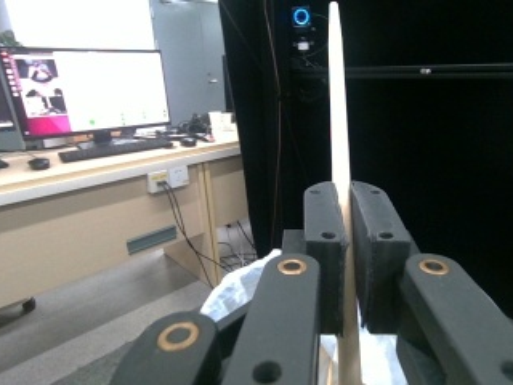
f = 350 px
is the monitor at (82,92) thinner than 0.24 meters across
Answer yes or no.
no
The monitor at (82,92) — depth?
1.50 meters
